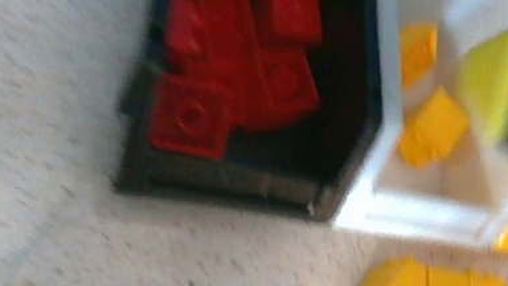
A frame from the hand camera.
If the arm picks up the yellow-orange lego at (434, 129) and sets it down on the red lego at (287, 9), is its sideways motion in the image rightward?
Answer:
no
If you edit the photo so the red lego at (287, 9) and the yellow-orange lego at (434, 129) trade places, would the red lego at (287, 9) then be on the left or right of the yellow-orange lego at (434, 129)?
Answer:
right
